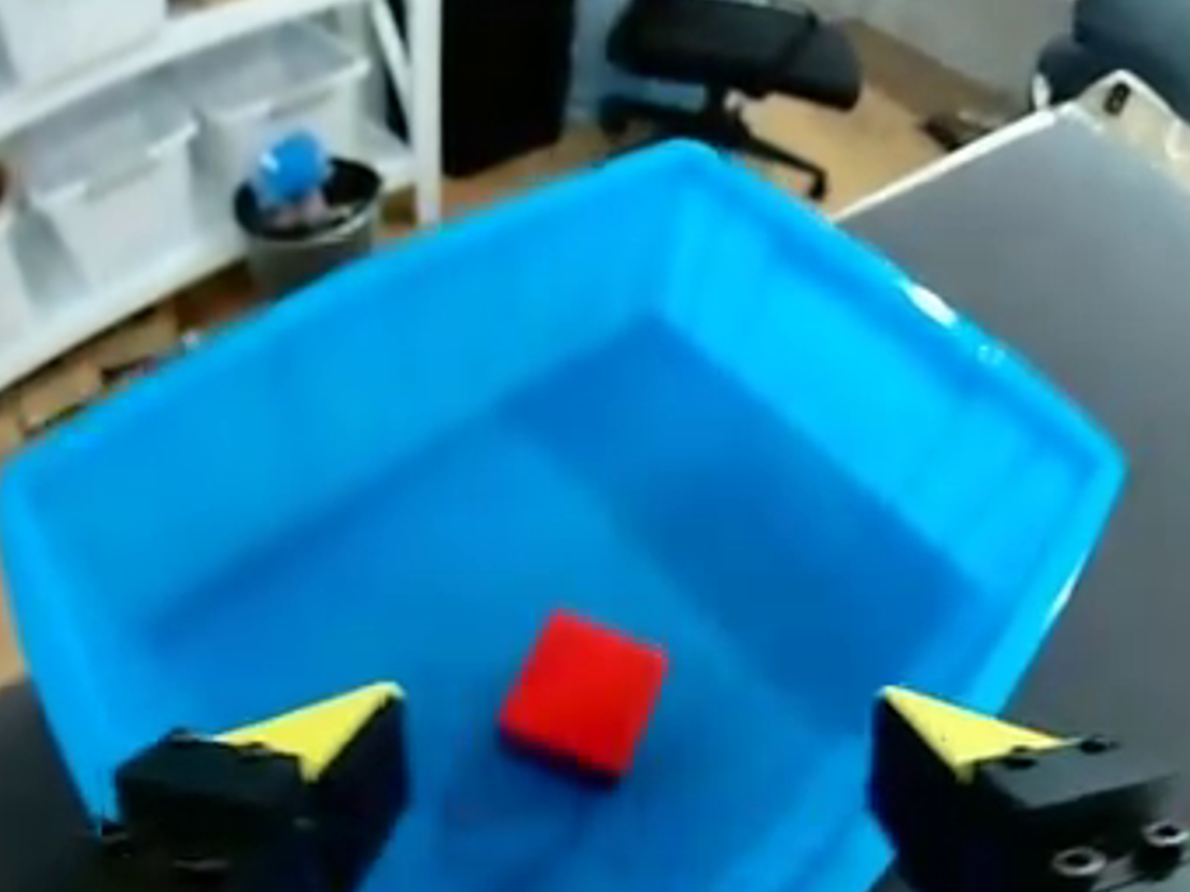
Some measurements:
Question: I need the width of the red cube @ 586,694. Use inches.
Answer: 1.1

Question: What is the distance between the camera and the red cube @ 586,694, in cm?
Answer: 15.2

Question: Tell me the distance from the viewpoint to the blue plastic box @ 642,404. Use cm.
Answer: 24.5

